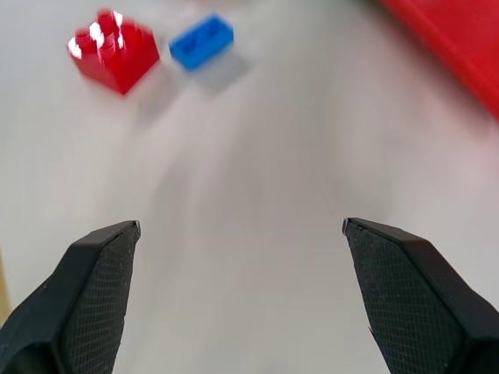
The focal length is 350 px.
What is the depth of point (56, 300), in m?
0.06
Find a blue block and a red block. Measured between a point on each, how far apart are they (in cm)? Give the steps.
Blue block: at (211, 37), depth: about 18.4 cm
Red block: at (114, 51), depth: about 16.8 cm
Difference in the image plane: about 4.9 cm
Depth difference = 18.4 - 16.8 = 1.6 cm
Distance = sqrt(difference in the image plane^2 + depth difference^2) = sqrt(4.9^2 + 1.6^2) = 5.2 cm
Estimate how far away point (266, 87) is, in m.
0.19
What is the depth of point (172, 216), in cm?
16.0
